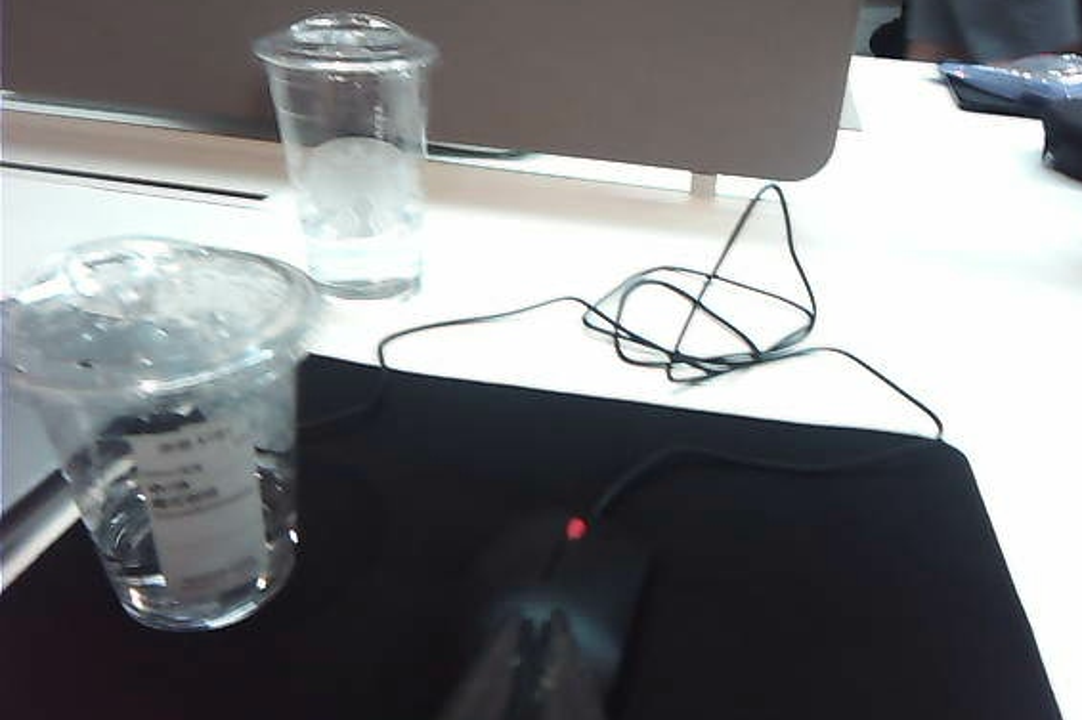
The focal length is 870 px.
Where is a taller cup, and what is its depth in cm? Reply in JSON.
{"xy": [346, 71], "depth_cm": 43.6}
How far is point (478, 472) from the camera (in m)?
0.374
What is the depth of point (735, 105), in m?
0.685
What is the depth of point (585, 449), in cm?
39.5
